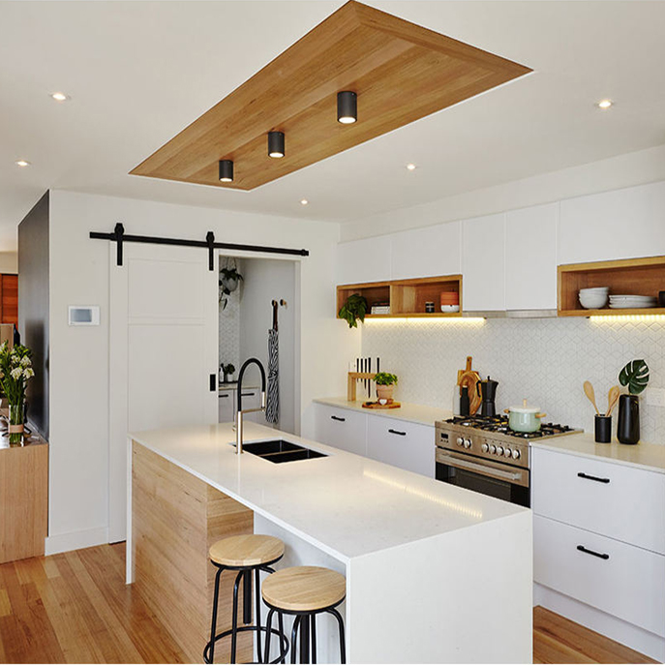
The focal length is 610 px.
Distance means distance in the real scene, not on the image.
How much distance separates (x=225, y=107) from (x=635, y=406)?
8.68 feet

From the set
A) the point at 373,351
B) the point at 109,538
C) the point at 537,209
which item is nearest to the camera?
the point at 537,209

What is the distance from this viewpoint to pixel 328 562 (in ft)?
7.73

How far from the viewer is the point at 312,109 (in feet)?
8.82

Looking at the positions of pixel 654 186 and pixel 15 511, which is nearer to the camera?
pixel 654 186

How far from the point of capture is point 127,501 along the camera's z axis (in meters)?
3.73

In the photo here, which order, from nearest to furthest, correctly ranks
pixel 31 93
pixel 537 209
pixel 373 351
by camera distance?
1. pixel 31 93
2. pixel 537 209
3. pixel 373 351

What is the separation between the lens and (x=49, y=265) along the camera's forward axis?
4301mm

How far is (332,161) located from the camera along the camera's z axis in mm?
3518

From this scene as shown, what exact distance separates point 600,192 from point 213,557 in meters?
2.79

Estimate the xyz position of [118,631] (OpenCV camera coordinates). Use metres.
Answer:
(-1.10, 1.54, 3.15)

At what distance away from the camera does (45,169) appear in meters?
3.71

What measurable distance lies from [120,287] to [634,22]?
3.71 metres

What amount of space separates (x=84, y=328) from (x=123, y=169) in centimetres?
128

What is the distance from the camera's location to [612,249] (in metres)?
3.33

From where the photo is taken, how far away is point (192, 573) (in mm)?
2883

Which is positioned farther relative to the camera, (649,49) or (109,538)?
(109,538)

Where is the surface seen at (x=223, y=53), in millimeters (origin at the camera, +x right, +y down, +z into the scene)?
(-376, -958, 2104)

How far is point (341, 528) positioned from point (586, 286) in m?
2.54

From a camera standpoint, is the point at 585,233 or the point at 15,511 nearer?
the point at 585,233

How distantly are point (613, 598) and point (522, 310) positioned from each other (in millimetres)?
1682

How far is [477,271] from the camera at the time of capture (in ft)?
13.6

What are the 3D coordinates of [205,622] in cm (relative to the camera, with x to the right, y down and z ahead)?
(-57, 131, 275)
